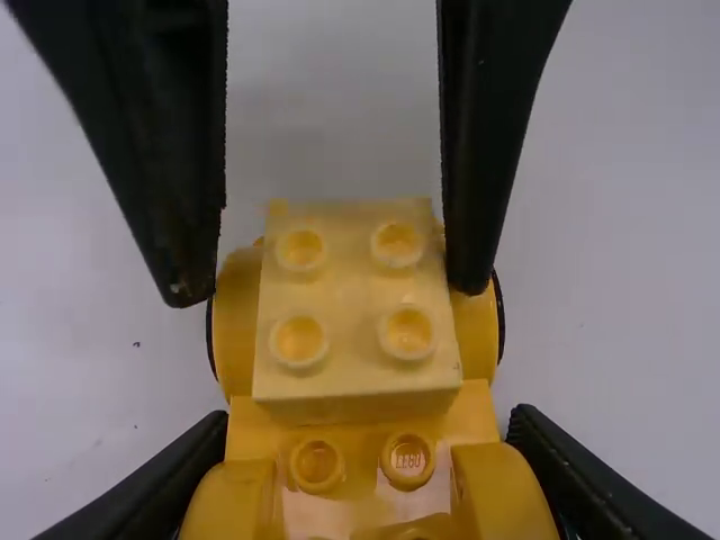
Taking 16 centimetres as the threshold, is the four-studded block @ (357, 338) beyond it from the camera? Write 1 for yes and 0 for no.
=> 0
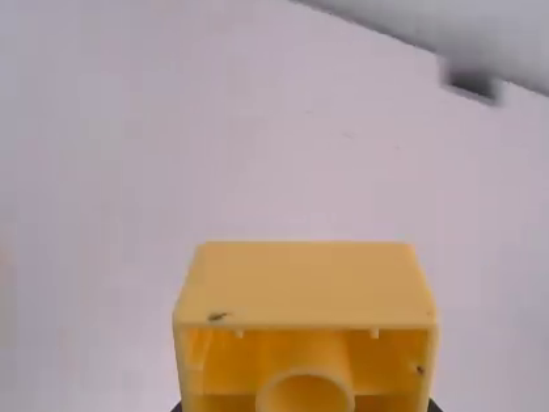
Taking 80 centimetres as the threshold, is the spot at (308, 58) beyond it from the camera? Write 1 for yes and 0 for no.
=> 0
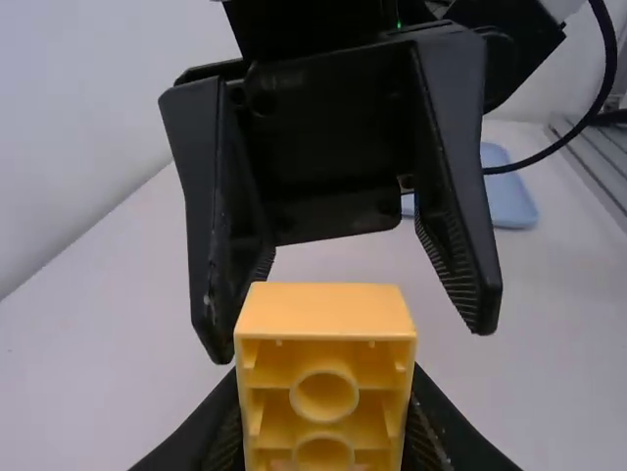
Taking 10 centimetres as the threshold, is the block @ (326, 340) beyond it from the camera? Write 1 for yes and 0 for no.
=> 0
